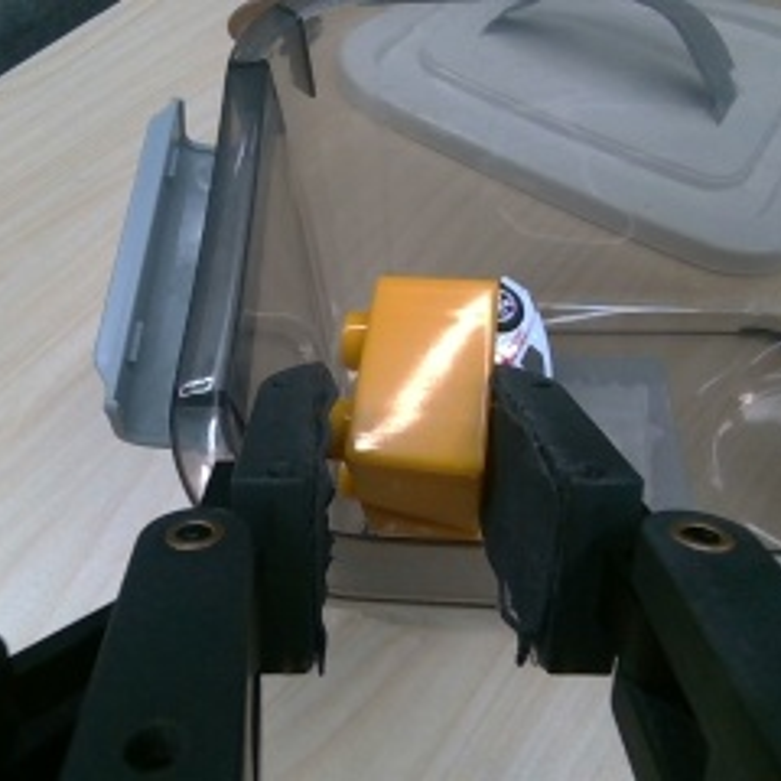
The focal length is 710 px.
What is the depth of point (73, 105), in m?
0.364
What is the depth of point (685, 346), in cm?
27.8
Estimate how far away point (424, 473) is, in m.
0.097
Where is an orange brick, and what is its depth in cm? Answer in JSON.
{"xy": [414, 398], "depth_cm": 10.2}
